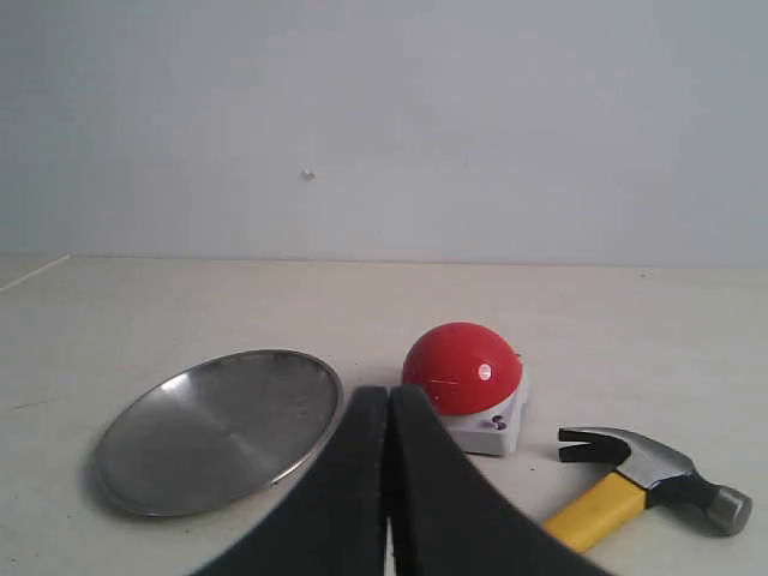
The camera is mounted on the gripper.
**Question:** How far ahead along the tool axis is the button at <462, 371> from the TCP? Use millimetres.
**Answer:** 255 millimetres.

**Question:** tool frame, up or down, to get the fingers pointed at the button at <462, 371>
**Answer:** Down.

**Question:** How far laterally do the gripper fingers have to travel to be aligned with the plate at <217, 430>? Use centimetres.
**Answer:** Left by 13.2 centimetres.

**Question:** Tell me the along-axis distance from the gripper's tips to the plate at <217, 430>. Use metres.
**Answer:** 0.307 metres.

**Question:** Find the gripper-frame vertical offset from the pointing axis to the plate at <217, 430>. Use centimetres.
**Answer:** Down by 22.1 centimetres.

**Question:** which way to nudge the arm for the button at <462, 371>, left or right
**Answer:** Right.

